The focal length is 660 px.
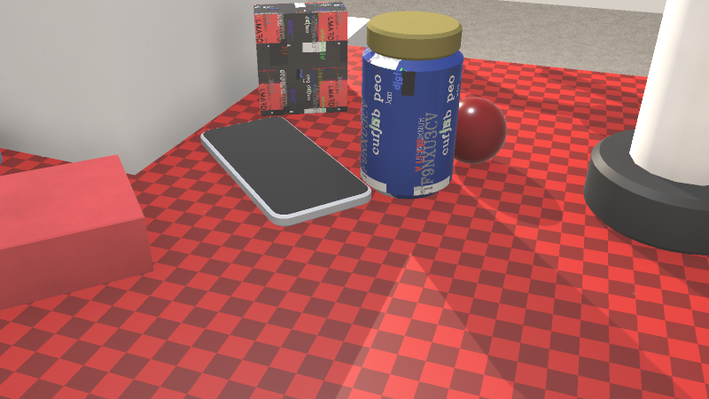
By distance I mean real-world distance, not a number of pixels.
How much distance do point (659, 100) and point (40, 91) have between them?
1.284ft

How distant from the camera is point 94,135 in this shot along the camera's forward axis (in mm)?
446

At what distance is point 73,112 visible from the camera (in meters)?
0.44

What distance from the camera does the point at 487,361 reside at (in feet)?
0.98

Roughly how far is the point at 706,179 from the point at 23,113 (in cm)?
44.1

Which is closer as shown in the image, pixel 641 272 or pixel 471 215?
pixel 641 272

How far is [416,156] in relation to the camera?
1.324ft

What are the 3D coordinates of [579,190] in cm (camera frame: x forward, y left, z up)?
(43.8, -14.9, 0.6)

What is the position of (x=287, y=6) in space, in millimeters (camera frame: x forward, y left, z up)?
(518, 53, 152)

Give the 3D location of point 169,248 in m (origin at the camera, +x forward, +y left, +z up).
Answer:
(0.373, 0.105, -0.028)

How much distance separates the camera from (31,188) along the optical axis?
0.36 m

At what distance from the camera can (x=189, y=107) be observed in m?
0.50

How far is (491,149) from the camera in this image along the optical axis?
1.469 ft

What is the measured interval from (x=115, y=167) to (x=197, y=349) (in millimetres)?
137

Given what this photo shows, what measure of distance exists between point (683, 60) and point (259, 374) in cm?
27.0

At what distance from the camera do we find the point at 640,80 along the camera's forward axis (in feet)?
2.05

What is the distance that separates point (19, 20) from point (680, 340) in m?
0.42

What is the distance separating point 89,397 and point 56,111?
0.24 metres

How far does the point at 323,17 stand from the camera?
50.8 centimetres
